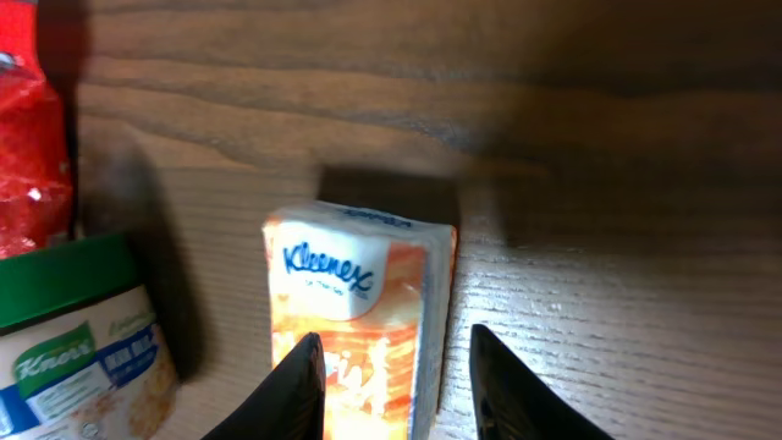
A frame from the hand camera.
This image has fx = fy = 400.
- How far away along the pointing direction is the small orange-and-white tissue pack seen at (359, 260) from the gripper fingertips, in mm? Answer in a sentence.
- Moving straight along its axis, the tool tip reaches the level of the small orange-and-white tissue pack seen at (359, 260) after 18 mm.
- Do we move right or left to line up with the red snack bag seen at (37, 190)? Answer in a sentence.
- With the gripper as reference, the red snack bag seen at (37, 190) sits to the left.
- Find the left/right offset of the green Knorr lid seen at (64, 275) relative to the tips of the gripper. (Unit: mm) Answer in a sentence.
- Laterally, the green Knorr lid seen at (64, 275) lies away from the gripper tips by 119 mm left.
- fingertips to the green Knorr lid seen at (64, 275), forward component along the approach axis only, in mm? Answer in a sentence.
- Only counting the approach direction, the green Knorr lid seen at (64, 275) is forward of the fingertip plane by 49 mm.
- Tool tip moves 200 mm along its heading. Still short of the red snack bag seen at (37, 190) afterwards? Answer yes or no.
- No.
